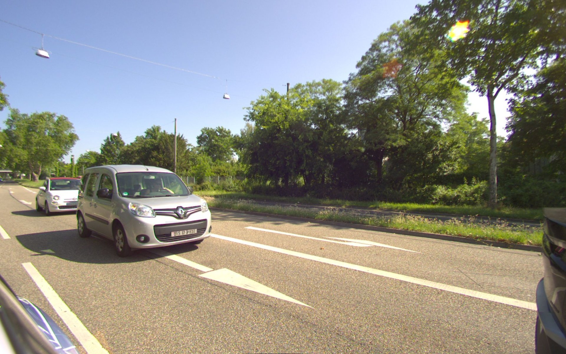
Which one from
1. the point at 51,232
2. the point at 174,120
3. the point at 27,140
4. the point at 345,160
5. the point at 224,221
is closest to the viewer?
the point at 51,232

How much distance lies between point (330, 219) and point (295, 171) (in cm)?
1420

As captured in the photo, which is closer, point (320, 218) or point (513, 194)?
point (320, 218)

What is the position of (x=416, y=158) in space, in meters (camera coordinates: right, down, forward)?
(8.95, -1.11, 19.14)

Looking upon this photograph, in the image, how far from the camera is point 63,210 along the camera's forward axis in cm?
1178

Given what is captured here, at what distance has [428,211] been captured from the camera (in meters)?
15.1

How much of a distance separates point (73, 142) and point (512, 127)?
93.7 meters

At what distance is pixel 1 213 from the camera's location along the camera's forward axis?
1264 cm

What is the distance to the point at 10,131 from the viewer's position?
7142 cm

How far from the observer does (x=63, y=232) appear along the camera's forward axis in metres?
8.12

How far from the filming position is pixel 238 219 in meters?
10.5

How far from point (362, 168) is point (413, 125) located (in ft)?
16.4

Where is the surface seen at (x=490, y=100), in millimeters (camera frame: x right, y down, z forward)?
(11090, -3830, 15421)

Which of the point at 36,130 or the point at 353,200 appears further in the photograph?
the point at 36,130

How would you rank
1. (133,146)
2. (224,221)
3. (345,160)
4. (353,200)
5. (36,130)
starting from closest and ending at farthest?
1. (224,221)
2. (353,200)
3. (345,160)
4. (133,146)
5. (36,130)

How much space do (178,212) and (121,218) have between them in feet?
3.32

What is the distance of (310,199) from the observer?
67.4 feet

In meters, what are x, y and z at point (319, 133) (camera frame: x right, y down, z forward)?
(3.15, -3.12, 22.33)

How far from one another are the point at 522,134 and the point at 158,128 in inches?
2179

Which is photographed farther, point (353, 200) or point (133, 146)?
point (133, 146)

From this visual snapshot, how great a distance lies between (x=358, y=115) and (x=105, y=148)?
69.6 meters

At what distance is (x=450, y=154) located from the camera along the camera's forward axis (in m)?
18.1

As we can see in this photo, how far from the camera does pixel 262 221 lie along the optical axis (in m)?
10.1
